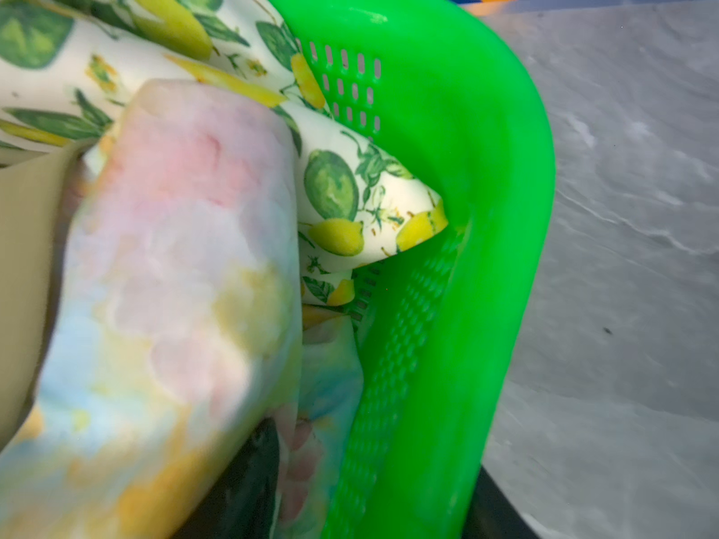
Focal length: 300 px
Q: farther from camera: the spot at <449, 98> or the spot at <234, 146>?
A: spot at <449, 98>
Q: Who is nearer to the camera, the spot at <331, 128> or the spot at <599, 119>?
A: spot at <331, 128>
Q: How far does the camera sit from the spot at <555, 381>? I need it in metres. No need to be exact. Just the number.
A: 0.15
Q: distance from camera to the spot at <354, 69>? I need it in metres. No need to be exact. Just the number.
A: 0.12
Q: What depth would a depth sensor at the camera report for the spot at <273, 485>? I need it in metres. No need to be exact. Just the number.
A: 0.08
